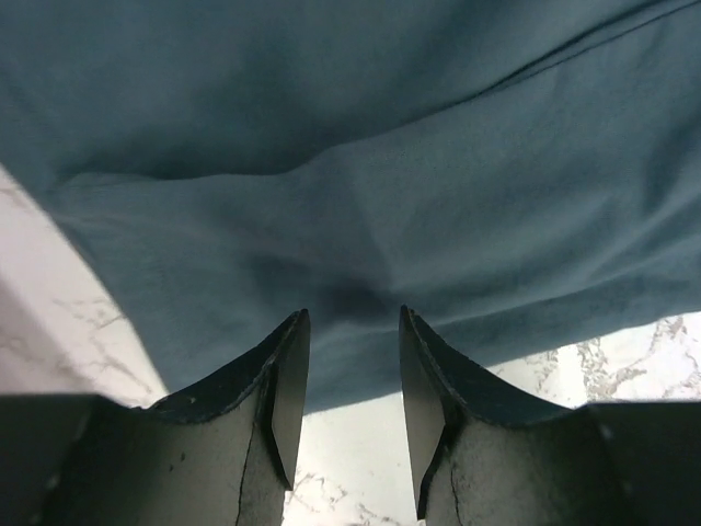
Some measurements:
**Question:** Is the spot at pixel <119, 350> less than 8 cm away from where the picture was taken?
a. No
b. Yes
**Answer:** a

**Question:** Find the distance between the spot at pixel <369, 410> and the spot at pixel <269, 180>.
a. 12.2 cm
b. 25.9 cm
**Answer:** a

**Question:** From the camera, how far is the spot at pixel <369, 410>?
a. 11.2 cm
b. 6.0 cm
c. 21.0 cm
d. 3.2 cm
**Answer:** c

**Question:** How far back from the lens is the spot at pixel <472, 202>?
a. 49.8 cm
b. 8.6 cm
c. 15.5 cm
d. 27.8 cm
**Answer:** c

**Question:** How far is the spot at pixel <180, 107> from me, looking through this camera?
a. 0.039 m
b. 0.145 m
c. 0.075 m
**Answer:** b

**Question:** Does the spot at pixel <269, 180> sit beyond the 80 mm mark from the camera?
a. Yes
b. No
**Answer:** a

